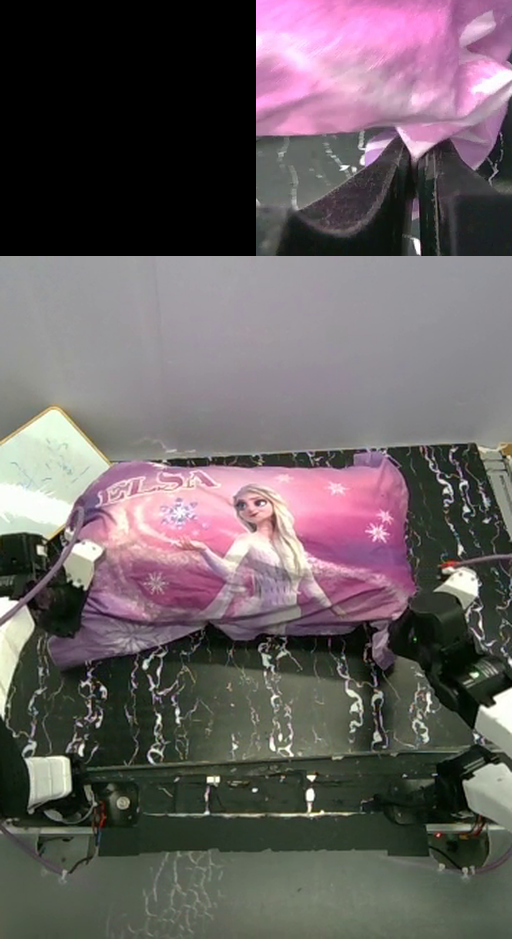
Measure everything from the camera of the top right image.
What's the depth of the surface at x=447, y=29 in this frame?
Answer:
11.7 cm
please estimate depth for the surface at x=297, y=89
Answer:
11.2 cm
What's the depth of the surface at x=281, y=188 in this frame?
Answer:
27.4 cm
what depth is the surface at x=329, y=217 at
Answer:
7.7 cm
